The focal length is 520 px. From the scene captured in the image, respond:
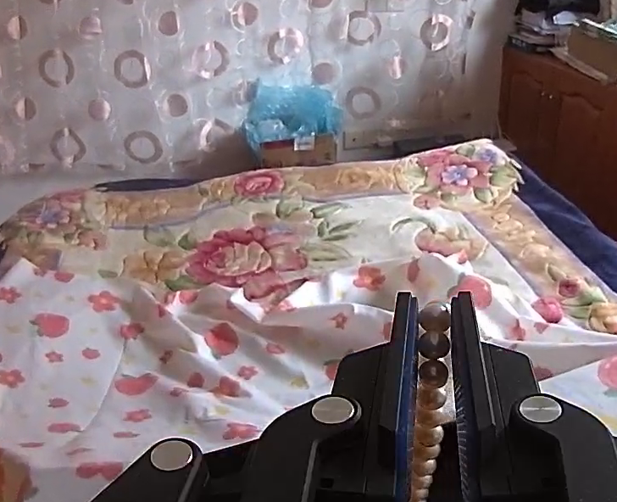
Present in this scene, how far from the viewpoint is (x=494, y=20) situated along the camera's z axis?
1993mm

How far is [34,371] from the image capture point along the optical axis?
2.542ft

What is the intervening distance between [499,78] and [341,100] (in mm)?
744

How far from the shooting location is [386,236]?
1.19 metres

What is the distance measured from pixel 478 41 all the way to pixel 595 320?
1569 mm

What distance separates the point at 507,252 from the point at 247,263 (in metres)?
0.58

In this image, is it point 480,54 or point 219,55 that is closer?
point 219,55

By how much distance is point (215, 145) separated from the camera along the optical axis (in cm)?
207.0

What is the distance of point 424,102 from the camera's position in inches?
83.13

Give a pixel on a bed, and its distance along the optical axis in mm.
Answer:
(265, 246), 1198 mm

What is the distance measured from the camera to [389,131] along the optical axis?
2.13 meters

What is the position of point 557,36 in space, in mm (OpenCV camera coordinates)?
(985, -867, 1802)

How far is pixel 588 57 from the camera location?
5.225ft

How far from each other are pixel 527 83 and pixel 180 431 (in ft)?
6.40

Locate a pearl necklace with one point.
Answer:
(417, 460)

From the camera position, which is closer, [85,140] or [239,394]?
[239,394]

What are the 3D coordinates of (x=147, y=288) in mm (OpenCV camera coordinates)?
(-332, 83, 1037)

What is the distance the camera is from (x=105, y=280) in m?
1.07

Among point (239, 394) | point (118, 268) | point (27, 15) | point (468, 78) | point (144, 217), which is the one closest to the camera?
point (239, 394)
